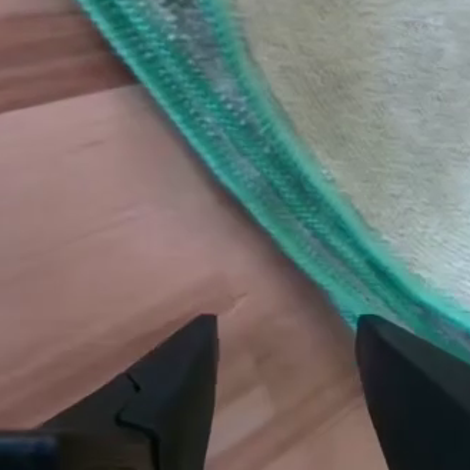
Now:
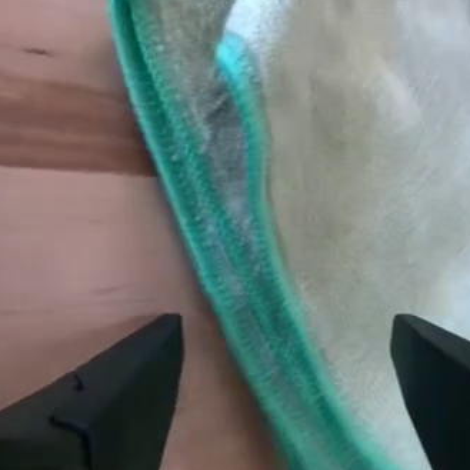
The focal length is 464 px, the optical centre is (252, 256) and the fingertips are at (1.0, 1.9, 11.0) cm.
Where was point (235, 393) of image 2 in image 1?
[280, 272]
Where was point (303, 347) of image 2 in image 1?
[338, 215]
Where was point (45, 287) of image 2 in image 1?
[66, 220]
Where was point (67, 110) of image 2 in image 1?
[26, 42]
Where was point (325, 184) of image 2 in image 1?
[319, 32]
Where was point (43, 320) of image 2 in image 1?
[75, 250]
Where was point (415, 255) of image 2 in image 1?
[446, 85]
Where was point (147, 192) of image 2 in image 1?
[133, 99]
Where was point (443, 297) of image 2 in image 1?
out of view
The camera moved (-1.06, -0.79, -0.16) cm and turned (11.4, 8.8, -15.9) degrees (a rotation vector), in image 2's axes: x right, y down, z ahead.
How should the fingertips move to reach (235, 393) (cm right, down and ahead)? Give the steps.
Match in image 1: (280, 272)
Lens distortion: small
Corrected for the turn = (280, 272) rotated by (-11.4, -8.8, 15.9) degrees = (190, 363)
Shift in x = 190 - 235 = -45 px
Pixels from centre = 190 - 252 = -62 px
Depth = (focal length × move right - pixels from centre × move ahead) / shift = (464 × (-1.06) - (-62) × (-0.16)) / (-45) = (-491.84 - 9.92) / (-45) = -501.76 / (-45) = 11.2 cm
Right of the camera = (x - centre x) × depth / focal length = (235 - 252) × 11.2 / 464 = -0.4 cm
Down from the camera = (y - centre y) × depth / focal length = (393 - 256) × 11.2 / 464 = 3.3 cm
Offset = (right, down, depth) - fingertips = (-0.4, 3.3, 11.2) - (1.0, 1.9, 11.0) = (-1.4, 1.4, 0.2) cm
Would closing now pinch that exact spot? maybe
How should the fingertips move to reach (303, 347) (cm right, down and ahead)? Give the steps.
Match in image 1: (338, 215)
Lens distortion: small
Corrected for the turn = (338, 215) rotated by (-11.4, -8.8, 15.9) degrees = (262, 322)
Shift in x = 262 - 303 = -41 px
Pixels from centre = 262 - 252 = 10 px
Depth = (focal length × move right - pixels from centre × move ahead) / shift = (464 × (-1.06) - 10 × (-0.16)) / (-41) = (-491.84 - (-1.6)) / (-41) = -490.24 / (-41) = 12.0 cm
Right of the camera = (x - centre x) × depth / focal length = (303 - 252) × 12.0 / 464 = 1.3 cm
Down from the camera = (y - centre y) × depth / focal length = (347 - 256) × 12.0 / 464 = 2.4 cm
Offset = (right, down, depth) - fingertips = (1.3, 2.4, 12.0) - (1.0, 1.9, 11.0) = (0.3, 0.5, 1.0) cm
Would closing now pinch that exact spot? maybe
